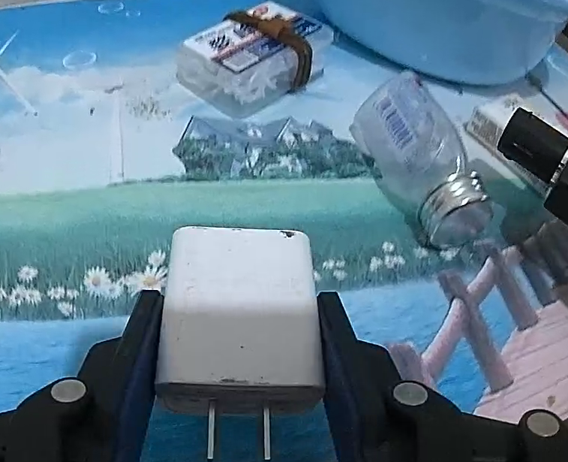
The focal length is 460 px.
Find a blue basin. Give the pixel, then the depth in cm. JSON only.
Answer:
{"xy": [428, 20], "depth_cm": 24.5}

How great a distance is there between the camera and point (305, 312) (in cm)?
11.0

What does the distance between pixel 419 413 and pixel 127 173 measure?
6.29 inches

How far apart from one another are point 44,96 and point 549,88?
376 mm

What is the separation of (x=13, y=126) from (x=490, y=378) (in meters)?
0.245

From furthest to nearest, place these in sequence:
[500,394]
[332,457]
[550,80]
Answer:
[550,80] → [500,394] → [332,457]

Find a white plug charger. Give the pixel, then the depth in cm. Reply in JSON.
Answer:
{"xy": [238, 313], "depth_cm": 10.7}

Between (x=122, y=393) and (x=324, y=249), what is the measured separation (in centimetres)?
11.6

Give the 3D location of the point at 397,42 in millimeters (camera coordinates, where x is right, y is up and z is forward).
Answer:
(74, 117, 269)

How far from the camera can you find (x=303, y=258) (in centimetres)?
12.0

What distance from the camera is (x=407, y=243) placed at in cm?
19.2

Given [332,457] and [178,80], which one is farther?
[178,80]

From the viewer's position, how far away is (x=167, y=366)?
9.6 cm

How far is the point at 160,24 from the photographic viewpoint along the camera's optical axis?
0.943 ft

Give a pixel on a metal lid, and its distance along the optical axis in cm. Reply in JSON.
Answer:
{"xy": [459, 207], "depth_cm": 17.4}

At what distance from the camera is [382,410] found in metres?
0.080

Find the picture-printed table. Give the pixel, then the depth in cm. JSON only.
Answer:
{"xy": [38, 163], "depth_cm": 18.8}

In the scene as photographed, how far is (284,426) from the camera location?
5.32 inches

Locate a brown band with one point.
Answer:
(300,52)

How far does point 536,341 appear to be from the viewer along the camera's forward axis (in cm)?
16.8

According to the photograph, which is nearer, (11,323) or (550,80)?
(11,323)

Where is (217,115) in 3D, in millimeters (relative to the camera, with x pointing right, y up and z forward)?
(-33, 59, 228)
